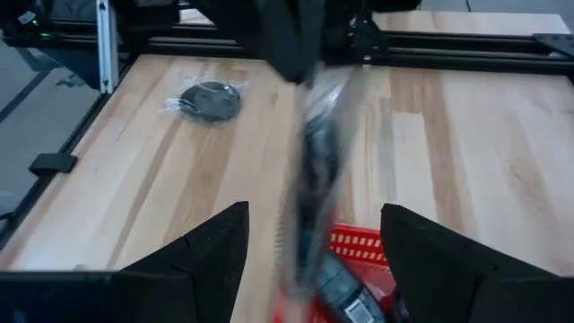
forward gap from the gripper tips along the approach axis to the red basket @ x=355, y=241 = 14 cm
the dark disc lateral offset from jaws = left by 13 cm
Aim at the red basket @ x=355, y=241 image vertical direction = down
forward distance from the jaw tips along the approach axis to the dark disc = 36 cm
